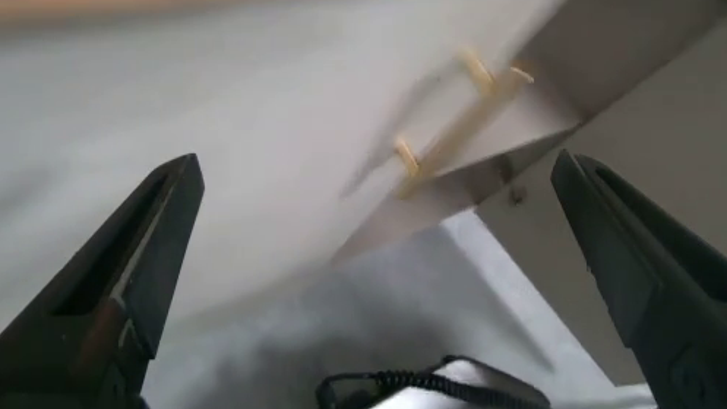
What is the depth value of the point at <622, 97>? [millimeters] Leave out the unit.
599
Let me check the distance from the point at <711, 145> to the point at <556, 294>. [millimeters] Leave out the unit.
360
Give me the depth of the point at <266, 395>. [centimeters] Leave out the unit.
75.2
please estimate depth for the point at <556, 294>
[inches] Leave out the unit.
32.3
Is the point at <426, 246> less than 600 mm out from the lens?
no
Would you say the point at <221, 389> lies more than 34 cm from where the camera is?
yes
